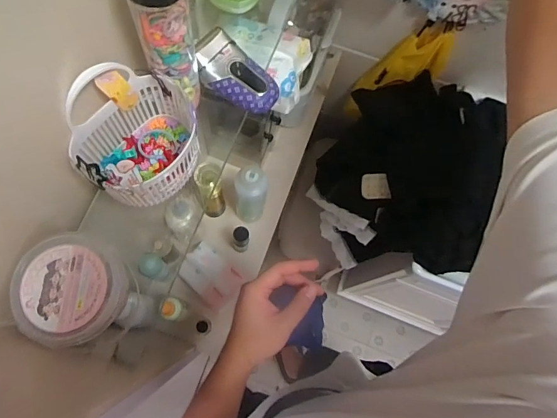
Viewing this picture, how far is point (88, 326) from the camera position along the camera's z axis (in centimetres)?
30.8

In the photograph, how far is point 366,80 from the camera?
1.02 meters

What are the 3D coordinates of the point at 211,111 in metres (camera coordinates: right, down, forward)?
(-0.140, -0.200, 0.778)

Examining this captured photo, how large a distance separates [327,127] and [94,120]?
3.215 ft

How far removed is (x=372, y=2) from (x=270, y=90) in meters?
0.54

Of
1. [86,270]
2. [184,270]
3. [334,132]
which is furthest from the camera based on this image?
[334,132]

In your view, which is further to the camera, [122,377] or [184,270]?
[184,270]

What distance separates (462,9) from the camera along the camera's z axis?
29.94 inches

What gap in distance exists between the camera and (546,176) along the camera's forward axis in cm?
27.4

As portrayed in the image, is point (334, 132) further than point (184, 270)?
Yes

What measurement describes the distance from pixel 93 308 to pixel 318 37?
2.320 feet

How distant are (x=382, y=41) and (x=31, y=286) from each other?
34.42 inches

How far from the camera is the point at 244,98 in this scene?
437mm

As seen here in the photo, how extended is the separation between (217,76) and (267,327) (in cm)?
29.2

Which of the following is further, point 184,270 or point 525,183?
point 184,270

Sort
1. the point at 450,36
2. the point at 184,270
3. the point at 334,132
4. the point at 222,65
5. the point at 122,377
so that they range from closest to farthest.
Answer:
1. the point at 122,377
2. the point at 222,65
3. the point at 184,270
4. the point at 450,36
5. the point at 334,132

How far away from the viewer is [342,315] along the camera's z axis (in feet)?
5.11

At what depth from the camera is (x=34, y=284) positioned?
0.31 m

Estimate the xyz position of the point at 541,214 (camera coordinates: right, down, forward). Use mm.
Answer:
(170, 3, 268)

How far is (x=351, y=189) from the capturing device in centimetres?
84.7

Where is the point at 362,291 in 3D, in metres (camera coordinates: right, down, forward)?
(0.284, 0.283, 1.353)

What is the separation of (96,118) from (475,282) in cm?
36.9

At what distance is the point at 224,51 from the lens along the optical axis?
1.444 ft
